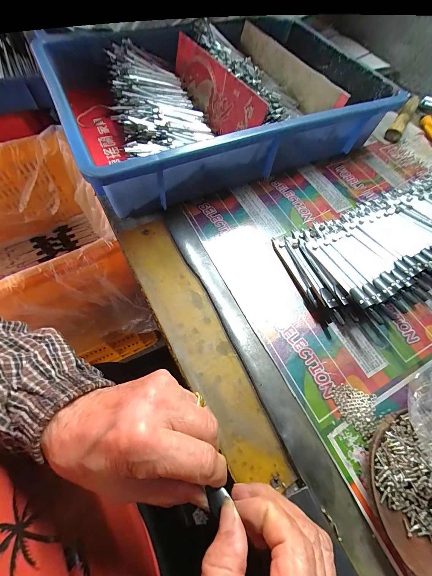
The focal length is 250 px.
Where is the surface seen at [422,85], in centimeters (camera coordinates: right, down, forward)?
(38.8, -38.0, 46.5)

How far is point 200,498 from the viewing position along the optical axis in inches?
6.11

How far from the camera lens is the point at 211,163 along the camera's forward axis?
275mm

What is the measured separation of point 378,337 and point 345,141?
0.285 metres

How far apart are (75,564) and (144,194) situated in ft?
1.036

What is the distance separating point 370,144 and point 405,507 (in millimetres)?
465

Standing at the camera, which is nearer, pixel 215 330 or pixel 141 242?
pixel 215 330

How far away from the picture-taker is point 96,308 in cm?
53.9

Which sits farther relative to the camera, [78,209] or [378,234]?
[78,209]

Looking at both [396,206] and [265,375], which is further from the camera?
[396,206]

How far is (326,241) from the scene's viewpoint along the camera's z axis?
0.282 meters

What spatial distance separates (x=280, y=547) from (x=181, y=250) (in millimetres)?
242

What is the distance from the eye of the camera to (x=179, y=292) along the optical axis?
26.0 centimetres

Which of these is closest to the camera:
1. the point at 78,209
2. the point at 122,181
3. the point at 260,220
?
the point at 122,181

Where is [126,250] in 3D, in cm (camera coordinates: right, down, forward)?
(-10.1, -4.2, 28.0)

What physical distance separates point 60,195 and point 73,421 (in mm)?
679

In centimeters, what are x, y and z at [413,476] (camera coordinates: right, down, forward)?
(14.5, 13.8, 18.2)

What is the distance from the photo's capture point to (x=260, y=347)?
237 millimetres

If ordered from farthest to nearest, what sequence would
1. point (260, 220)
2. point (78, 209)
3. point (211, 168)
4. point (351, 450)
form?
1. point (78, 209)
2. point (260, 220)
3. point (211, 168)
4. point (351, 450)

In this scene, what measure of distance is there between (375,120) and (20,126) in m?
0.802

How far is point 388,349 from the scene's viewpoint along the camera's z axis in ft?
0.819

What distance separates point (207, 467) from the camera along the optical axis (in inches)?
5.49

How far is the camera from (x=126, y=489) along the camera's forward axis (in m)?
0.144
